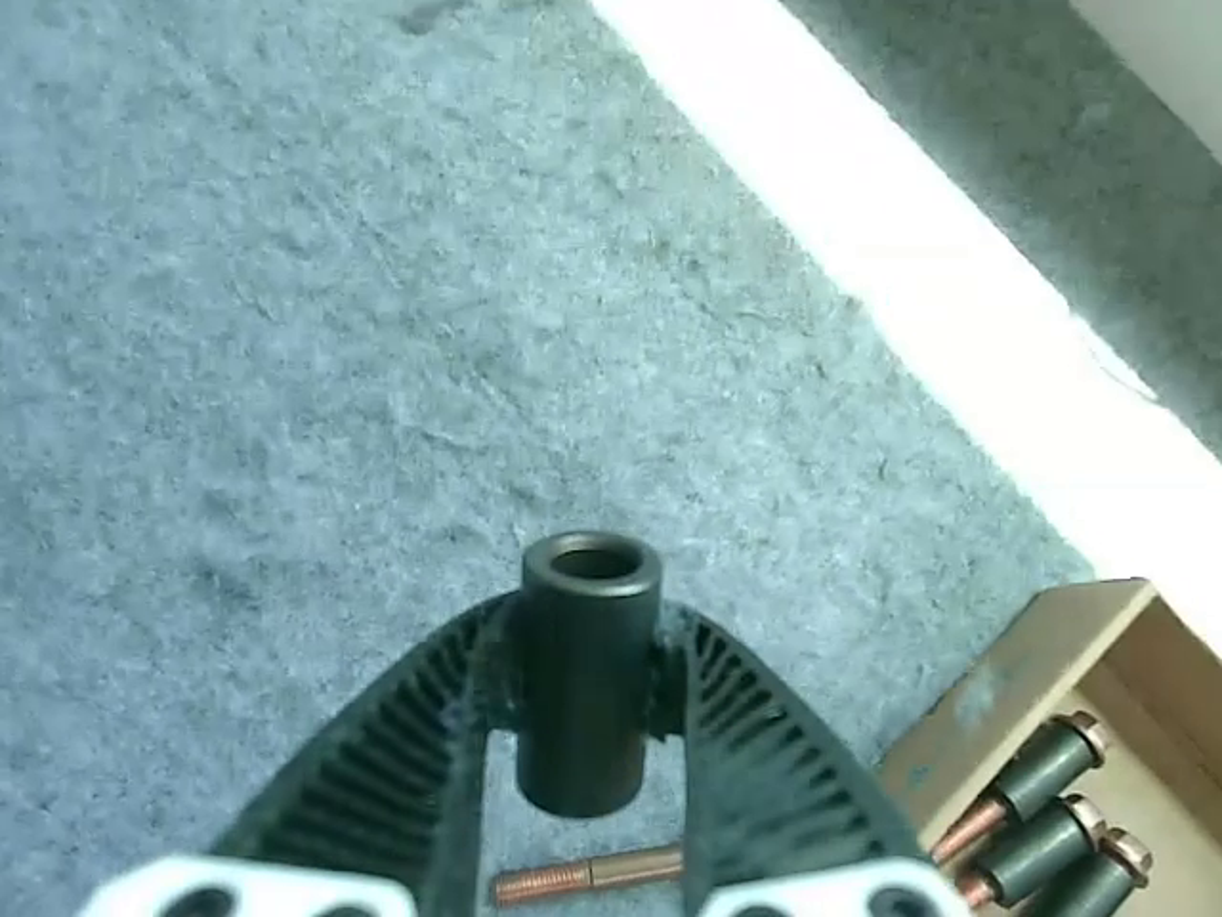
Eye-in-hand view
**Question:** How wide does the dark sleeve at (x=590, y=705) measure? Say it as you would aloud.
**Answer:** two centimetres

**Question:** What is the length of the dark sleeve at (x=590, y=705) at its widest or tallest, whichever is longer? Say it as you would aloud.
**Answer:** four centimetres

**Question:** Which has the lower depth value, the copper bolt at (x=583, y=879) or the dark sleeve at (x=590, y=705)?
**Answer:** the dark sleeve

